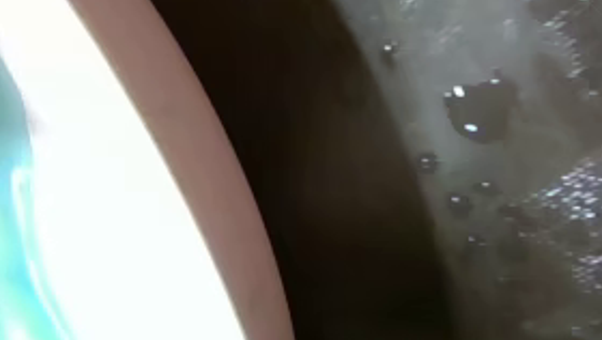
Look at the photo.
which farther the point at [351, 134] or the point at [33, 209]: point at [33, 209]
viewer distance to the point at [24, 104] (cm): 10.3
the point at [416, 229] observed depth (cm): 8.0
depth reading for the point at [519, 201] (cm): 7.3
the point at [519, 201] distance from the point at [33, 209] (cm): 7.6
the point at [145, 278] camera depth (cm): 10.4
the point at [26, 235] camera depth (cm): 11.4
